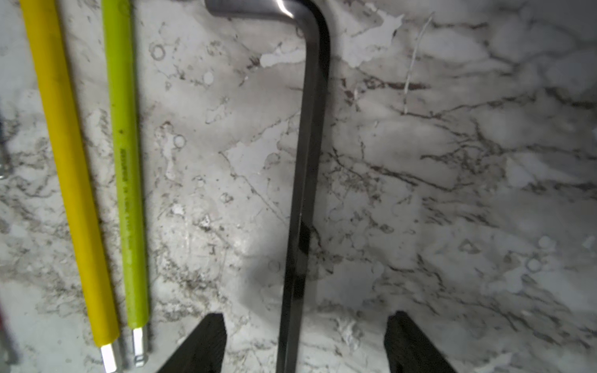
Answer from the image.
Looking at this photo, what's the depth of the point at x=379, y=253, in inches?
around 3.9 in
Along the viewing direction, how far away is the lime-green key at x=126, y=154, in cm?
around 10.1 cm
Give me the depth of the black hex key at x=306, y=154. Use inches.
around 3.7 in
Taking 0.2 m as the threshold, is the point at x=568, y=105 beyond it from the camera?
nope
